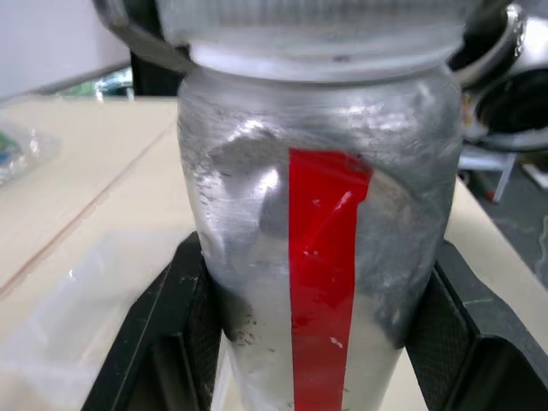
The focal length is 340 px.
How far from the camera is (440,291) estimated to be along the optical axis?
6.5 cm

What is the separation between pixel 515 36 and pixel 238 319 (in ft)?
0.83

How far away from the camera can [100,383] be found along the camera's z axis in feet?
0.18

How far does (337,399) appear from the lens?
0.259 feet

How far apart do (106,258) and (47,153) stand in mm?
255

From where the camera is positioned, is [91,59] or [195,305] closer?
[195,305]

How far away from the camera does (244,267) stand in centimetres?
6.3

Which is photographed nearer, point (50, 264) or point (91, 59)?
point (50, 264)

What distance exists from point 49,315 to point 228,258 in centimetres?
20.5

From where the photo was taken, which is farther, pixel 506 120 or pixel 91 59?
pixel 91 59

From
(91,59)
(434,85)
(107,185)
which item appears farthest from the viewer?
(91,59)

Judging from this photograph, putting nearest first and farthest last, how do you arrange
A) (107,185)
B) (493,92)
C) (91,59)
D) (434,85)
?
(434,85) → (493,92) → (107,185) → (91,59)

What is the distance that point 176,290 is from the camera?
6.5 centimetres

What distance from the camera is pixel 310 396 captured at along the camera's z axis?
0.08 meters

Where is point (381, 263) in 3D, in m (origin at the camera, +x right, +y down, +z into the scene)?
(0.019, 0.010, 0.059)

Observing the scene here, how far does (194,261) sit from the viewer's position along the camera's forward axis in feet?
0.24

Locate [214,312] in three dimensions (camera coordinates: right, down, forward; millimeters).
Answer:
(-13, 24, 76)

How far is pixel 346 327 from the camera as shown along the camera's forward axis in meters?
0.07

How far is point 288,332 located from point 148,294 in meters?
0.03

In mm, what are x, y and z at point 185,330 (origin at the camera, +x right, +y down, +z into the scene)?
(-15, 22, 59)

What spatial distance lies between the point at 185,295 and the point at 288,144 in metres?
0.04

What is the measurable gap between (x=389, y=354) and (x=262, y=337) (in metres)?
0.03

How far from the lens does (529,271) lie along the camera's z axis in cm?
25.2
